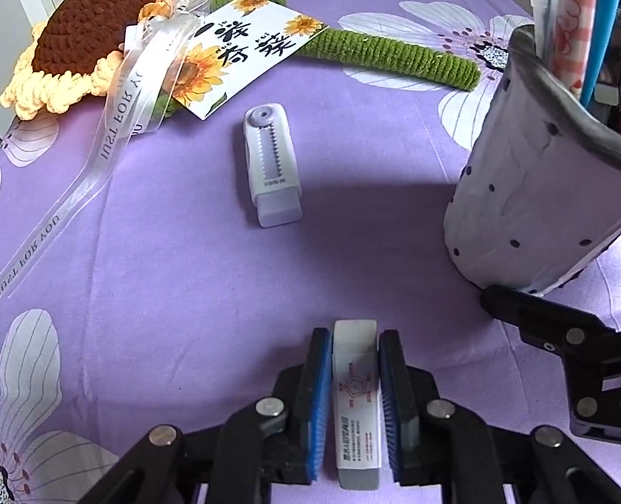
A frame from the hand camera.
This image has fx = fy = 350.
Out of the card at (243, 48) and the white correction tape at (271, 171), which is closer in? white correction tape
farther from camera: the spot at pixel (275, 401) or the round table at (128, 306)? round table at (128, 306)
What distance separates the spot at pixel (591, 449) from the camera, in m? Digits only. 0.105
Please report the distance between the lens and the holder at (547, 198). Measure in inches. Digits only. 3.4
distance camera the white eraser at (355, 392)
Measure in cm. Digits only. 11.6
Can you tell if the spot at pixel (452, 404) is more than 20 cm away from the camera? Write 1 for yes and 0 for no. 0
